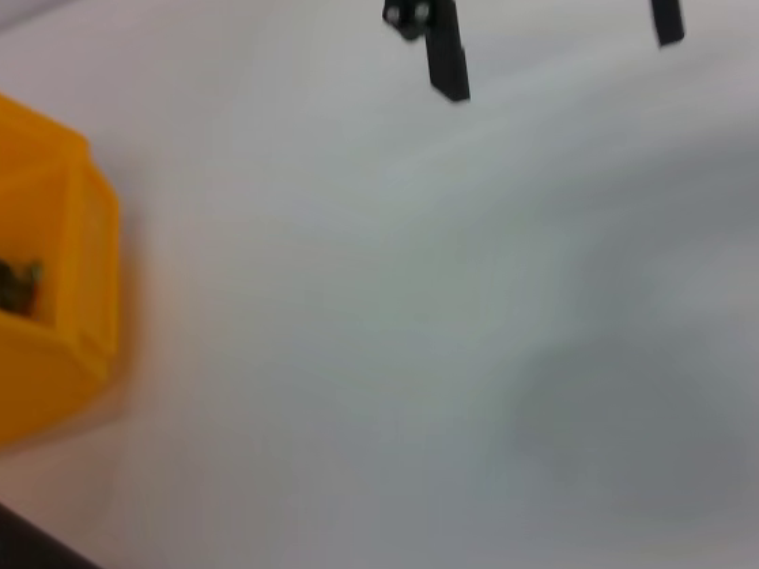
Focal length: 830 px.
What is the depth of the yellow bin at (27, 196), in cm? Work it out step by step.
Actual span ≈ 15.6 cm
Opposite edges: (31, 112), (31, 433)
Span in the image = 433 - 112 = 321 px
Depth = focal length * actual span / span in the image = 830 * 15.6 / 321 = 40.3 cm
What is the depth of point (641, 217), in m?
0.350
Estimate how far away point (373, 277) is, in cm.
37.4
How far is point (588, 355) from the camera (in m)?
0.319
